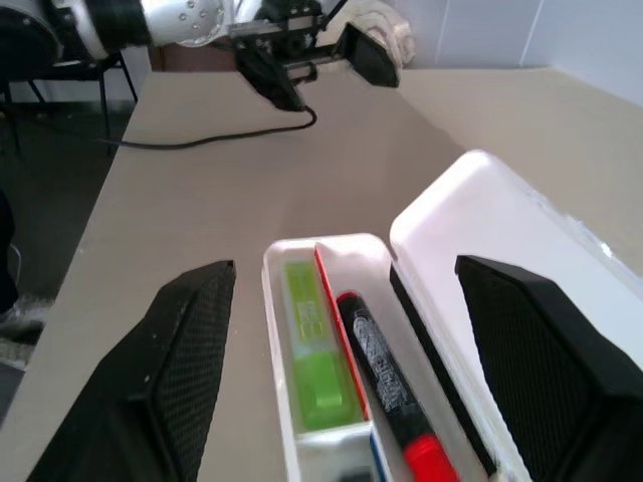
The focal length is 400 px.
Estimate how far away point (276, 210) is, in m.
0.332
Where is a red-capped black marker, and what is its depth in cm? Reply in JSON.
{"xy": [425, 456], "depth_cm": 16.7}
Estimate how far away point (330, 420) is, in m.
0.180
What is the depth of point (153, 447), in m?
0.060
